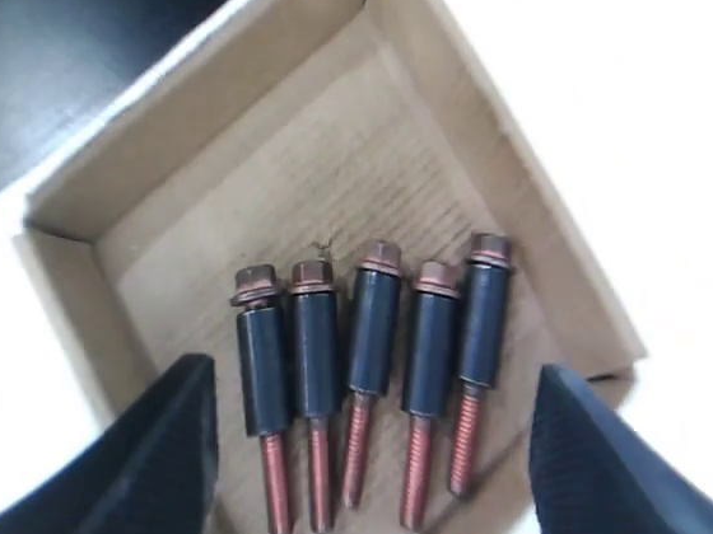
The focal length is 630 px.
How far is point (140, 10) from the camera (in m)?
0.231
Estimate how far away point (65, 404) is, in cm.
20.4
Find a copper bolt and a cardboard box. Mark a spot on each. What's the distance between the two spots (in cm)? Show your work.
Copper bolt: at (362, 401), depth ≈ 21.2 cm
Cardboard box: at (331, 117), depth ≈ 23.2 cm
Offset across the image ≈ 10.0 cm
Depth offset = 23.2 − 21.2 = 2.0 cm
Distance = √(offset across the image² + depth offset²) = √(10.0² + 2.0²) = 10.2 cm
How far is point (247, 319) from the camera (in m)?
0.211
